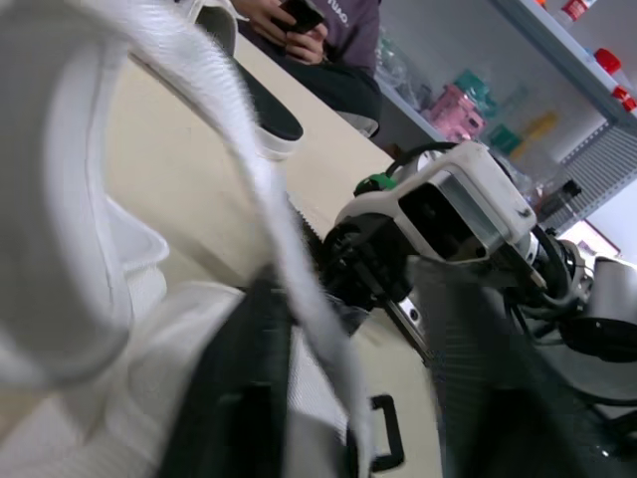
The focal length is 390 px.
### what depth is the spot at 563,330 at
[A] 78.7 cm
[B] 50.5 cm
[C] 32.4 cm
[C] 32.4 cm

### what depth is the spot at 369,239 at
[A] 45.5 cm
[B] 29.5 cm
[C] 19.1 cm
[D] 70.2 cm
[C] 19.1 cm

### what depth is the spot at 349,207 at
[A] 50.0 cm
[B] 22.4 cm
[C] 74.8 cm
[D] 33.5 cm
[B] 22.4 cm

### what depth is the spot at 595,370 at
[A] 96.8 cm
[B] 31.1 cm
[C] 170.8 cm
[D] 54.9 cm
[B] 31.1 cm

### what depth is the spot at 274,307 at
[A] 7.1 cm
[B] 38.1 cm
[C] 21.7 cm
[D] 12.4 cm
[A] 7.1 cm

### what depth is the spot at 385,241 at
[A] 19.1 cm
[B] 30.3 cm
[A] 19.1 cm

